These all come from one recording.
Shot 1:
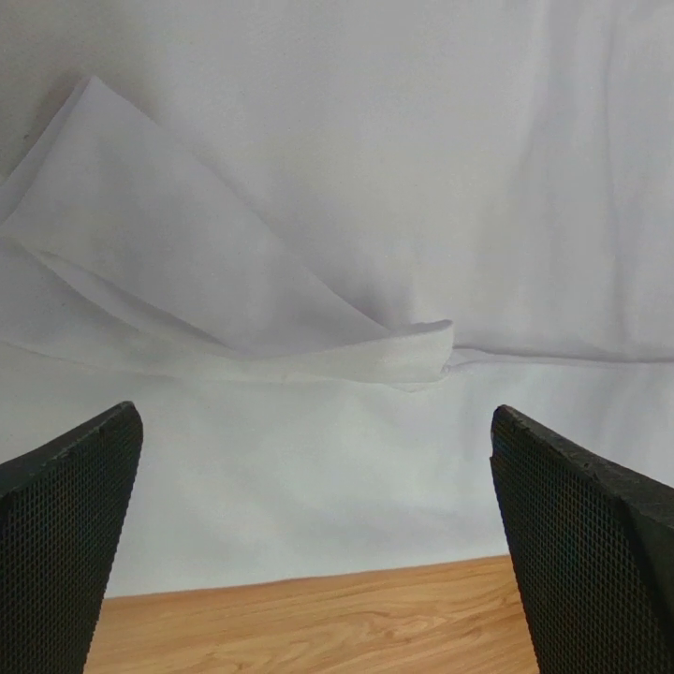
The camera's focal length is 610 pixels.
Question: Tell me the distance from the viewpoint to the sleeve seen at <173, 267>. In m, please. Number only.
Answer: 0.199

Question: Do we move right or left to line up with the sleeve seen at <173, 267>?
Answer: left

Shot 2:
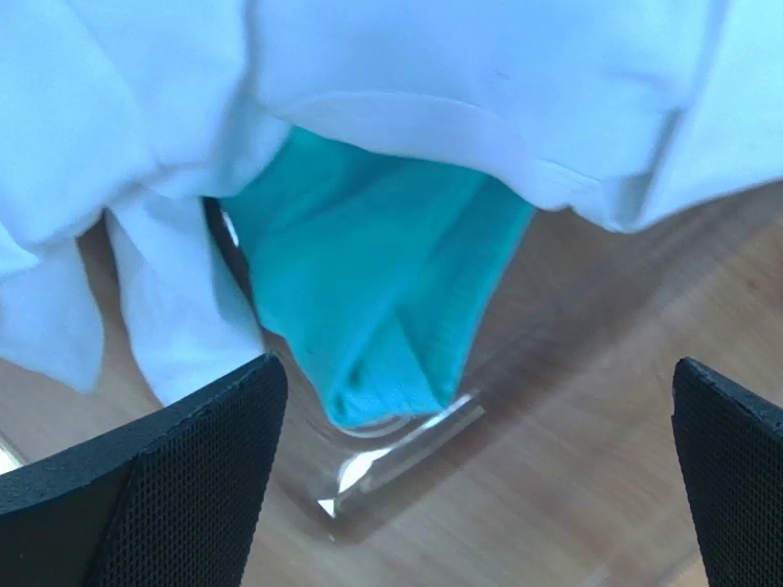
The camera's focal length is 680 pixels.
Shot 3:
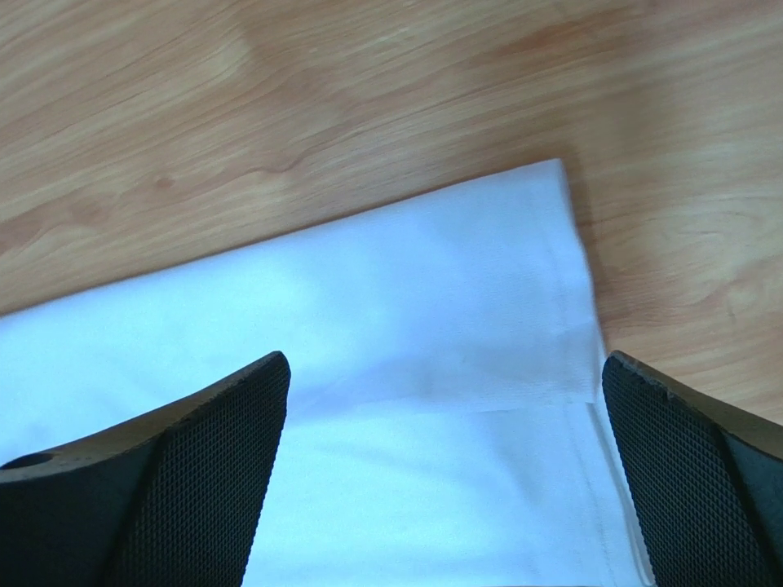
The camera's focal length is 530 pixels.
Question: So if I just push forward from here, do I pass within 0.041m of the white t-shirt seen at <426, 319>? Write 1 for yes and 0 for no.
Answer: 0

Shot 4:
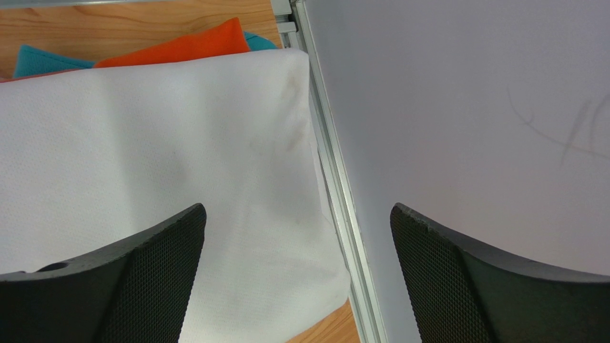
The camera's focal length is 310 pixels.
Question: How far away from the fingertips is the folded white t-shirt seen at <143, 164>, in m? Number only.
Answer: 0.099

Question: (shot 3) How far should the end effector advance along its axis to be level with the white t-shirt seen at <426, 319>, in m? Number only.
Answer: 0.056

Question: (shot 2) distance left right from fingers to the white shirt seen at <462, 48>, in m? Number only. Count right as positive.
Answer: -0.005

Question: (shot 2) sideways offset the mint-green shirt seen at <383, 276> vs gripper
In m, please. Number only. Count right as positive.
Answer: -0.028

